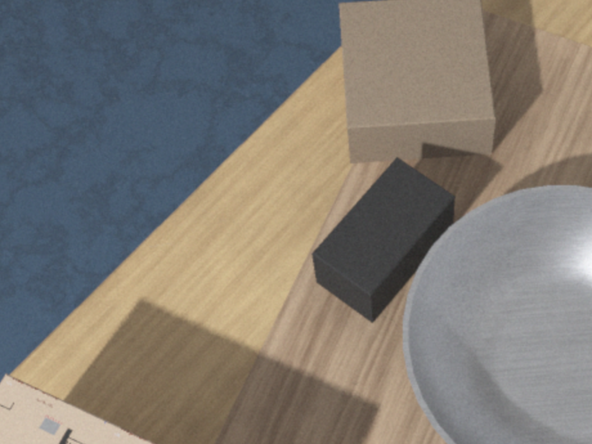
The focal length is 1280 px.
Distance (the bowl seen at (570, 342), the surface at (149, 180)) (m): 1.06
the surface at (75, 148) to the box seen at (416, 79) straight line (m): 1.06
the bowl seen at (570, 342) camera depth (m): 0.66
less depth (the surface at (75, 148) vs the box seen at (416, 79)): box seen at (416, 79)
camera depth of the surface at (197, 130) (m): 1.69
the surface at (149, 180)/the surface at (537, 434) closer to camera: surface at (537, 434)
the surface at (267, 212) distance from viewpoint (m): 0.71
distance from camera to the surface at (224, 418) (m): 0.66
